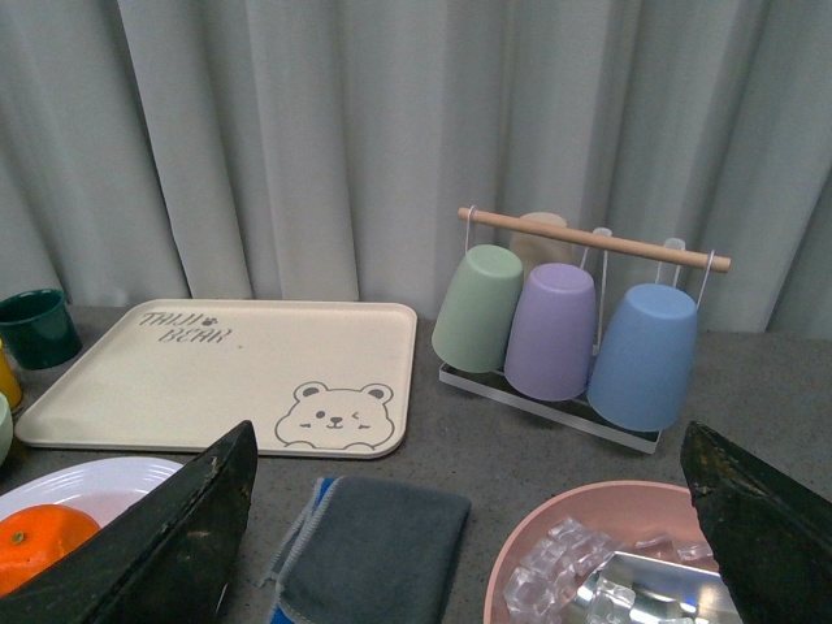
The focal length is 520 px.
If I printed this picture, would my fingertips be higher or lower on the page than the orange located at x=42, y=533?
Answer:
higher
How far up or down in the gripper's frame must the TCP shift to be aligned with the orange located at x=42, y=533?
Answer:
227 mm down
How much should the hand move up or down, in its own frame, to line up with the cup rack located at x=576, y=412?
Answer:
261 mm down
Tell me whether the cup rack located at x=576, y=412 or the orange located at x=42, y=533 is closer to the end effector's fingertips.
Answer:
the orange
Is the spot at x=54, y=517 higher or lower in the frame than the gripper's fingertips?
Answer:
lower
